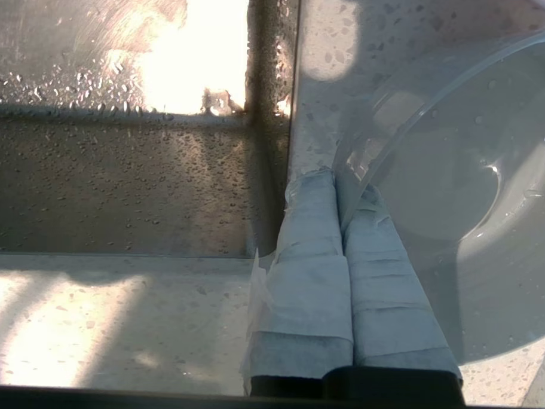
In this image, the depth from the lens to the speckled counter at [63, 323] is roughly 199 mm.
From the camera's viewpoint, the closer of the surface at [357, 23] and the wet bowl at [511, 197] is the surface at [357, 23].
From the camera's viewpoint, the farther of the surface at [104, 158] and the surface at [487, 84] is the surface at [104, 158].
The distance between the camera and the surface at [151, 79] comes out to 367 mm.
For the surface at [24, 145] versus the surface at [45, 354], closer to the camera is the surface at [45, 354].
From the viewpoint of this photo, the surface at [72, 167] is 287 mm away.
